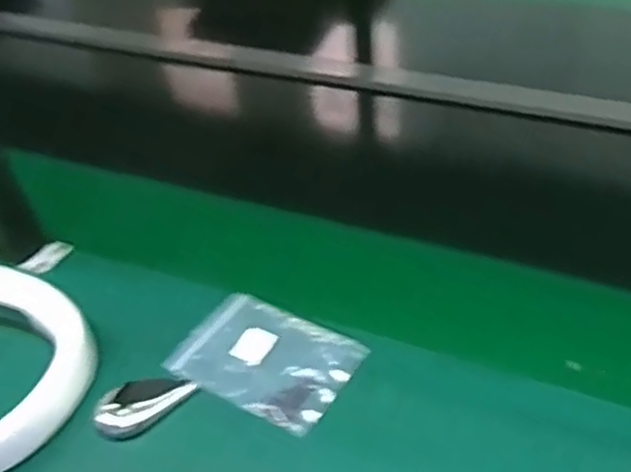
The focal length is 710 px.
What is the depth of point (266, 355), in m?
0.612
